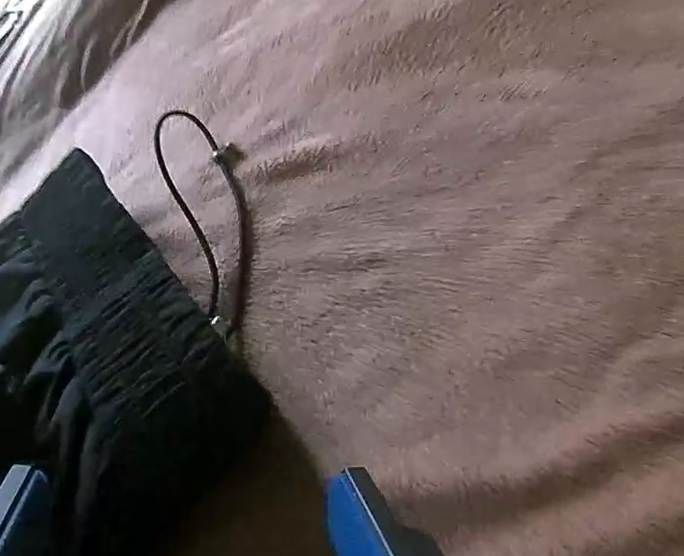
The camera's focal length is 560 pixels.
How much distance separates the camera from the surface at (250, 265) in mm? About 219 mm.
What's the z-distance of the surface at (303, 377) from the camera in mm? About 183 mm.
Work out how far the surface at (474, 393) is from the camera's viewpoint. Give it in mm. About 161 mm.
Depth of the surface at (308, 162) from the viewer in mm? About 237 mm.
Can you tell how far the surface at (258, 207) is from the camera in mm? About 234 mm.
